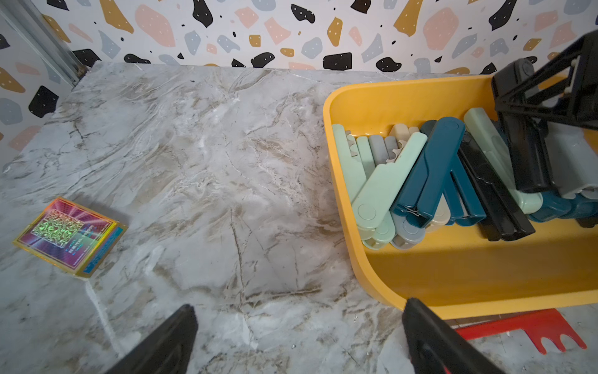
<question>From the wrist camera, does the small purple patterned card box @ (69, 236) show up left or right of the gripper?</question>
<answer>left</answer>
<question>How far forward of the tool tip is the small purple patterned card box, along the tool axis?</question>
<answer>121 millimetres or so.</answer>
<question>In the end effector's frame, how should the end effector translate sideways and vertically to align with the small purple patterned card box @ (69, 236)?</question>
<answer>You'd move 245 millimetres left and 52 millimetres down.</answer>
